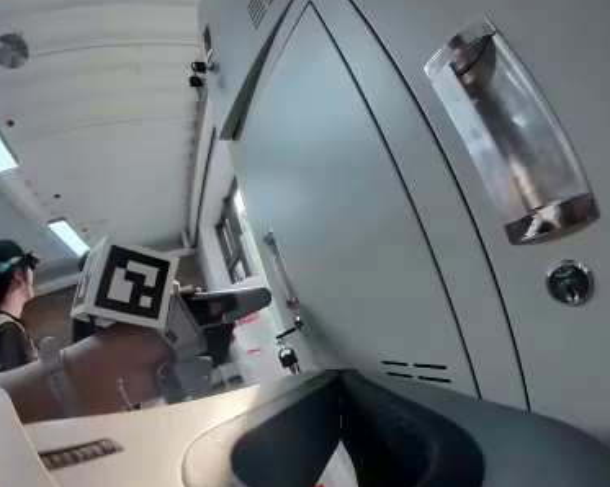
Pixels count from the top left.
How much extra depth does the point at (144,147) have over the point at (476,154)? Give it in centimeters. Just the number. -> 204.0
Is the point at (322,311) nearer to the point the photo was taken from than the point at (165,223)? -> Yes.
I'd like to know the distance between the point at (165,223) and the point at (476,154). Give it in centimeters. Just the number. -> 426.3
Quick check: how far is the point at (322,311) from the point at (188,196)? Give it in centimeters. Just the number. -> 342.7
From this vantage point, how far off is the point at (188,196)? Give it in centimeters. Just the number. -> 321.9
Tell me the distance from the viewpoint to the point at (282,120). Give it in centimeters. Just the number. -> 24.6
